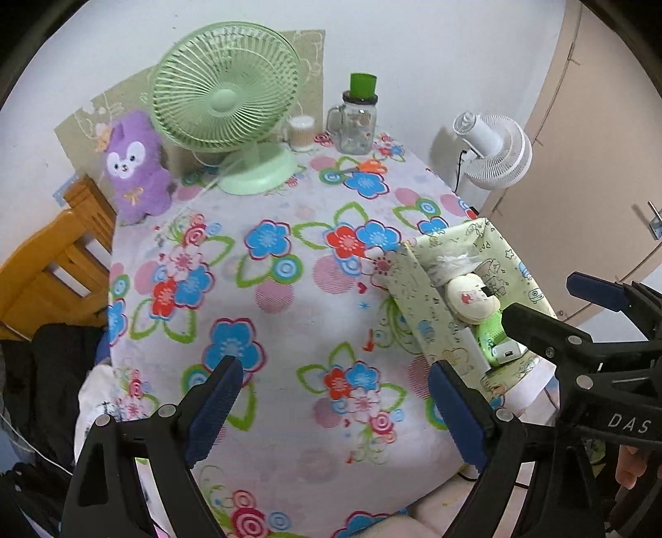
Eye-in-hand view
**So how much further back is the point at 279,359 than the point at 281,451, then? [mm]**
54

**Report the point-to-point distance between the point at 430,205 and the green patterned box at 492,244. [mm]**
181

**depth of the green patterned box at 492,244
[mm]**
300

